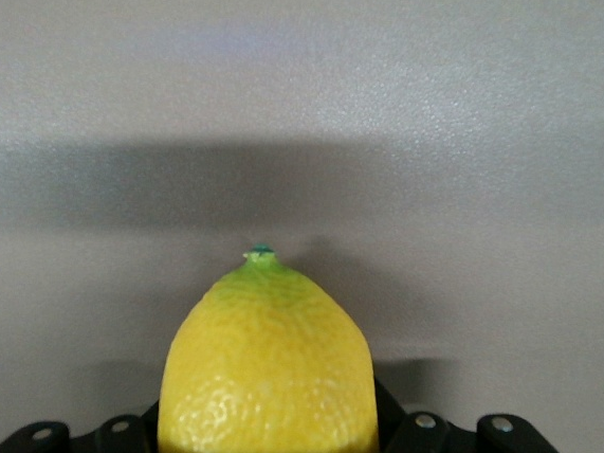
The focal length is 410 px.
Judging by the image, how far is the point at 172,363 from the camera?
10.5 cm

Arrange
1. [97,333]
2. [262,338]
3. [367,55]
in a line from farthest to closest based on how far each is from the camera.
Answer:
[97,333] > [367,55] > [262,338]

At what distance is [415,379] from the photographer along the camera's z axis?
0.15 m

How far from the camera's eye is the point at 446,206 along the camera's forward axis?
0.442 feet

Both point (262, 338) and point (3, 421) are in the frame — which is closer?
point (262, 338)

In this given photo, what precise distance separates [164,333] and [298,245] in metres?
0.06

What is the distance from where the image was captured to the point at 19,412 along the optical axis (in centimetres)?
15.4

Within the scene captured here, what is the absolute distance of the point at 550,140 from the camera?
0.425ft

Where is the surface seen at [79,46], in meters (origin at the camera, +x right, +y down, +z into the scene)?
(-0.071, -0.057, 0.130)

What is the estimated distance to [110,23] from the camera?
0.13m

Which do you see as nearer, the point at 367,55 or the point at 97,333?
the point at 367,55

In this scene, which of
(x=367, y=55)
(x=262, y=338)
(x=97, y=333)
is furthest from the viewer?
(x=97, y=333)

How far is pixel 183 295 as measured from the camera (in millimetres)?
144

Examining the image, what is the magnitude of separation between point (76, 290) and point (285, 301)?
0.08 metres

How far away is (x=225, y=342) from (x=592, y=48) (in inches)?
5.48

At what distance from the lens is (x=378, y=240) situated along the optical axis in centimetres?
13.8

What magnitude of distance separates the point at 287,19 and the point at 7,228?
4.62 inches

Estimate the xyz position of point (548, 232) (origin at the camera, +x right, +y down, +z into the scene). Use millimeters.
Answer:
(83, 2, 135)

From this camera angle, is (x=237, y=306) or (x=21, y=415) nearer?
(x=237, y=306)

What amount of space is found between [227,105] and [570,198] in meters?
0.12

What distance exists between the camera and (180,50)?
129 mm

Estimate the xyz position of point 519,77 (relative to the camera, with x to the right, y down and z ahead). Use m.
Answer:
(0.069, -0.047, 0.127)
